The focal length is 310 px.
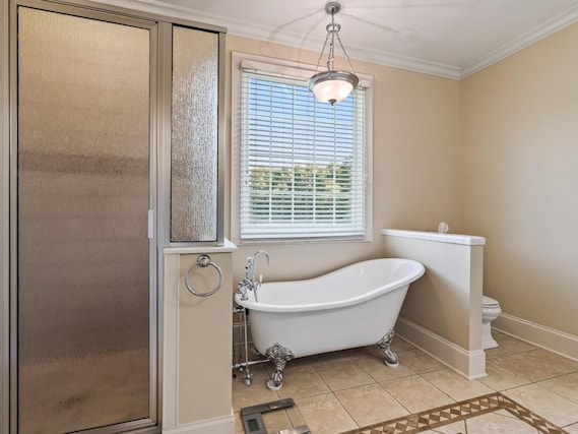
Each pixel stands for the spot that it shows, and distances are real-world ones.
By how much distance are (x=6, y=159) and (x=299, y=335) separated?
1746 mm

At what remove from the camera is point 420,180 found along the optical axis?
322cm

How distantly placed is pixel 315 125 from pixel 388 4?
1035mm

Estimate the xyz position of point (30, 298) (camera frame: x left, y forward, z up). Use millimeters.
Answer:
(1104, 1357, -347)

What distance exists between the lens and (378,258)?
3067mm

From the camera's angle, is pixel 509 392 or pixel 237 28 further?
pixel 237 28

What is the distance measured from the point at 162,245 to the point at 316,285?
1.48 metres

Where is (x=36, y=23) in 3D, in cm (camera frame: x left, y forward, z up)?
(107, 134, 82)

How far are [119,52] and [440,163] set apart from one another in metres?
3.03

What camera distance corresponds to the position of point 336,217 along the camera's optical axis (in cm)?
293

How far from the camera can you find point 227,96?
2570 mm

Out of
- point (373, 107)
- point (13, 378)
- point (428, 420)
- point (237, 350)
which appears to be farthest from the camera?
point (373, 107)

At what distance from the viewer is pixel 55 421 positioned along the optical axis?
1.40m

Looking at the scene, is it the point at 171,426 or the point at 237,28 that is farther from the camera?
the point at 237,28

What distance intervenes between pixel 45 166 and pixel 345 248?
7.55ft

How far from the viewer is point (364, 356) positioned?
8.14 feet

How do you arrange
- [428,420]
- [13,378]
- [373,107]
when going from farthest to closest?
[373,107] → [428,420] → [13,378]

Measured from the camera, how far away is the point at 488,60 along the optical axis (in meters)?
3.01

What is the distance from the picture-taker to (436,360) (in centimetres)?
240

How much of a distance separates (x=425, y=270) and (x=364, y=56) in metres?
2.05

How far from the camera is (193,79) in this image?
1536mm

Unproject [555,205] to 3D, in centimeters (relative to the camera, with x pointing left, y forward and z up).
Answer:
(-214, 249, 9)
